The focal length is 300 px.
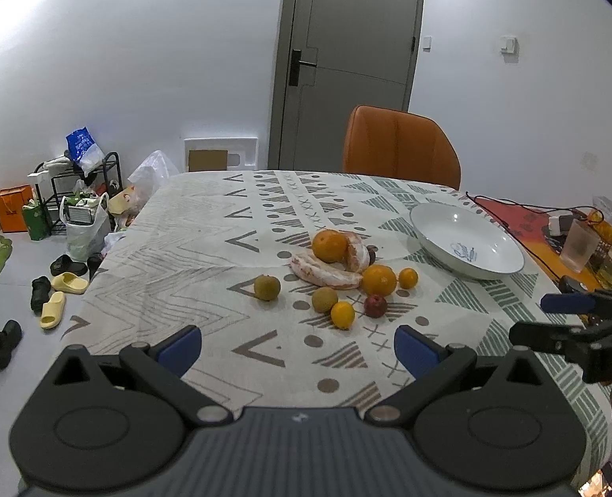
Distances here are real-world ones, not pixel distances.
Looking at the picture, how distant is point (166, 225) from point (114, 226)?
4.762 feet

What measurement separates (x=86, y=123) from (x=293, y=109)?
1.349 m

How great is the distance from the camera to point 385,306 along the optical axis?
29.0cm

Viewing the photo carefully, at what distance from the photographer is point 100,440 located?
3.9 centimetres

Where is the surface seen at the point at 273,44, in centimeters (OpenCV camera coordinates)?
(-18.0, -117.7, 139.2)

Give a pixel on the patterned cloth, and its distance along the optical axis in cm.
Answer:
(208, 247), 35.4 cm

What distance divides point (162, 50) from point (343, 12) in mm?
1076

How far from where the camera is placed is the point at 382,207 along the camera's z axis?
51.6 centimetres

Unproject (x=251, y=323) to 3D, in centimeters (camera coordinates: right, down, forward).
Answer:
(-5.0, 6.9, 26.4)

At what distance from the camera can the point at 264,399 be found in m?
0.199

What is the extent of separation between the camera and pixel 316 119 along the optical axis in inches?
66.31

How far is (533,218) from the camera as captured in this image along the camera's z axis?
679 millimetres

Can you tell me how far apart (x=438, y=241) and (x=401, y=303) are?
0.181 m

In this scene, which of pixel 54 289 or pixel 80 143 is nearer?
pixel 54 289

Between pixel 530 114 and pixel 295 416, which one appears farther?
pixel 530 114

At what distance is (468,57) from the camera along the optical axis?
3.549 ft

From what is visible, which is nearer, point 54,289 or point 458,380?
point 458,380

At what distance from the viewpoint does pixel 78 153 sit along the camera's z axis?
4.204 ft
